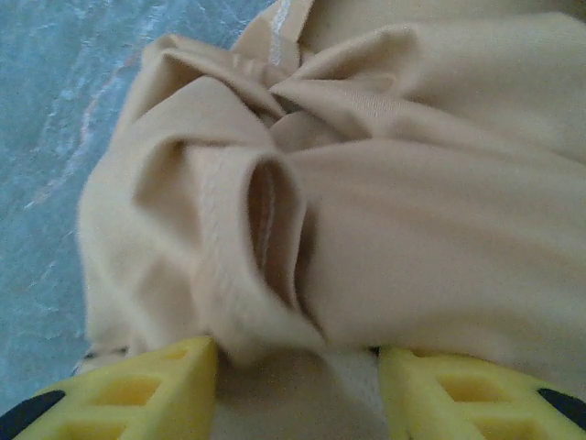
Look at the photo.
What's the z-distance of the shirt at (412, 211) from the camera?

I'd estimate 8.0 cm.

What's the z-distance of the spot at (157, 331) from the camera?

I'd estimate 9.0 cm.

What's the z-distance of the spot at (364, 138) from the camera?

I'd estimate 9.7 cm.

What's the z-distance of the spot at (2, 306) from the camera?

I'd estimate 31.0 cm.

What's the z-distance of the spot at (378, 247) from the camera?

I'd estimate 7.9 cm.

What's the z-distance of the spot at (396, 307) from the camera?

I'd estimate 7.7 cm.

